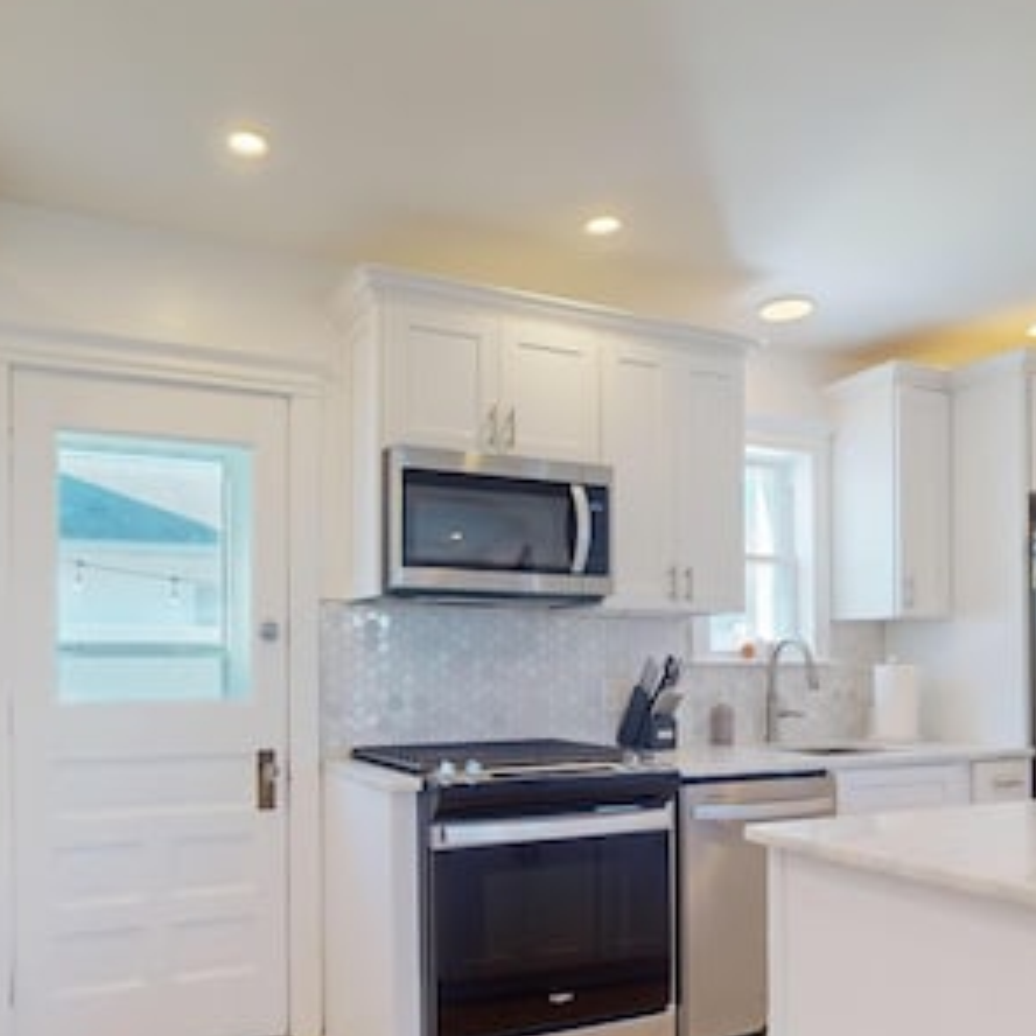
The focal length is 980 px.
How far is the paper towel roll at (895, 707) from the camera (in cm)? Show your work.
Opposite edges: (897, 662), (895, 743)
Real size ≈ 33.2 cm
Size in the image = √((897 - 895)² + (743 - 662)²) = 81 px
Depth = focal length · real size / size in the image = 980 · 33.2 / 81 = 401.7 cm
